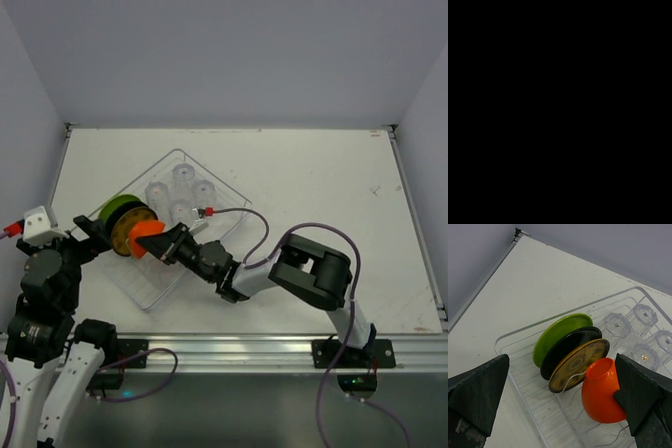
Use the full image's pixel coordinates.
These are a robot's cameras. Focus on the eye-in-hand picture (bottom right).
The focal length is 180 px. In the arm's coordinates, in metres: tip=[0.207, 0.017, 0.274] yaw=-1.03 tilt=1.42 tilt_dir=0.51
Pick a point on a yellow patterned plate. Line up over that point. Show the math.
Yellow patterned plate: pixel (579, 366)
Spot straight below the gripper: (531, 419)
Error right in the picture ≈ 0.078 m
Error up in the picture ≈ 0.089 m
Picture right, in the arm's axes = (cos(yaw), sin(yaw)) = (cos(-1.03), sin(-1.03)) = (0.515, -0.857)
Picture up, in the arm's axes = (-sin(yaw), cos(yaw)) = (0.857, 0.515)
Move = error right × picture right + error up × picture up = 0.078 × (0.515, -0.857) + 0.089 × (0.857, 0.515) = (0.116, -0.021) m
Target = tip + move = (0.207, 0.017) + (0.116, -0.021) = (0.323, -0.004) m
Length of the move = √(0.116² + (-0.021)²) = 0.118 m
Lined up to begin with (within 0.02 m)? 0.118 ≥ 0.02, so no
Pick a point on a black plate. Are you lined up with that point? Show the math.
Black plate: pixel (567, 350)
Spot straight below the gripper: (531, 419)
Error right in the picture ≈ 0.041 m
Error up in the picture ≈ 0.094 m
Picture right, in the arm's axes = (cos(yaw), sin(yaw)) = (cos(-1.03), sin(-1.03)) = (0.515, -0.857)
Picture up, in the arm's axes = (-sin(yaw), cos(yaw)) = (0.857, 0.515)
Move = error right × picture right + error up × picture up = 0.041 × (0.515, -0.857) + 0.094 × (0.857, 0.515) = (0.102, 0.013) m
Target = tip + move = (0.207, 0.017) + (0.102, 0.013) = (0.309, 0.030) m
Length of the move = √(0.102² + 0.013²) = 0.103 m
Lined up (within 0.02 m)? 0.103 ≥ 0.02, so no
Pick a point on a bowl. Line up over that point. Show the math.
Bowl: pixel (604, 392)
Spot straight below the gripper: (531, 419)
Error right in the picture ≈ 0.086 m
Error up in the picture ≈ 0.014 m
Picture right, in the arm's axes = (cos(yaw), sin(yaw)) = (cos(-1.03), sin(-1.03)) = (0.515, -0.857)
Picture up, in the arm's axes = (-sin(yaw), cos(yaw)) = (0.857, 0.515)
Move = error right × picture right + error up × picture up = 0.086 × (0.515, -0.857) + 0.014 × (0.857, 0.515) = (0.056, -0.066) m
Target = tip + move = (0.207, 0.017) + (0.056, -0.066) = (0.263, -0.049) m
Length of the move = √(0.056² + (-0.066)²) = 0.087 m
Lined up to begin with (within 0.02 m)? 0.087 ≥ 0.02, so no
